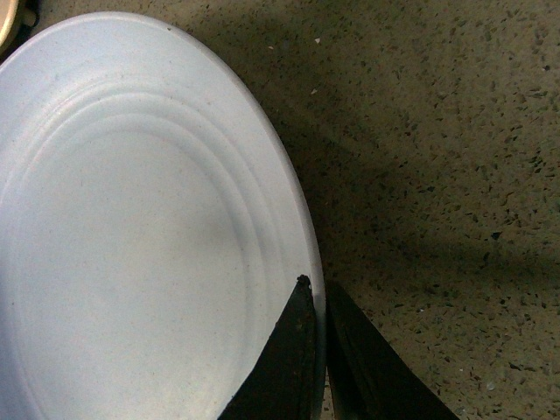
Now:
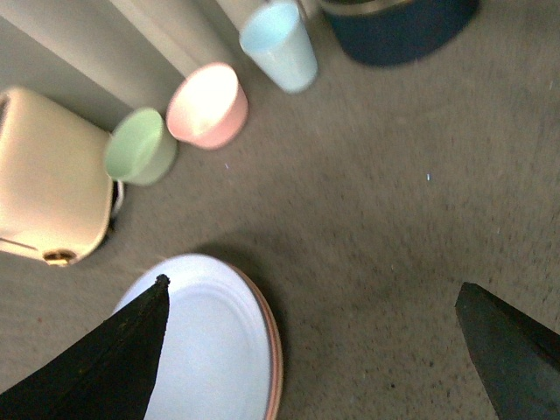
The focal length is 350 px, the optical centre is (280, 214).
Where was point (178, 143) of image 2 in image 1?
out of view
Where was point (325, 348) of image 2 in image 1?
[417, 295]
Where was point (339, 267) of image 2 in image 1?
[487, 117]
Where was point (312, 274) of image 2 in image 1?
[412, 127]
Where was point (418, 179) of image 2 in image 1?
out of view
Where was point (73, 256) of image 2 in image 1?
out of view
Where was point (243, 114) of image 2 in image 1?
out of view
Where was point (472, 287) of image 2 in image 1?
on the gripper
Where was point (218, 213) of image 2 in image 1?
out of view
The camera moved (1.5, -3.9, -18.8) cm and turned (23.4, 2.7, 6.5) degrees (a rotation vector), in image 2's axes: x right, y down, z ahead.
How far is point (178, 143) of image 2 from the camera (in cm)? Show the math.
Same point in image 1: out of view, so can't triangulate
Depth by eye ≈ 52.2 cm
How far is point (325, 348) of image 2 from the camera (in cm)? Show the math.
Same point in image 1: (417, 295)
Lens distortion: small
Without the rotation = (417, 295) rotated by (-23.4, -2.7, -6.5) degrees = (441, 448)
Disparity in x = 441 − 325 = 116 px
Pixels from centre = 441 − 280 = 161 px
Depth = (focal length × move right − pixels from centre × move ahead) ÷ disparity = (350 × 1.5 − 161 × (-18.8)) ÷ 116 = (525 − (-3026.8)) ÷ 116 = 3551.8 ÷ 116 = 30.6 cm
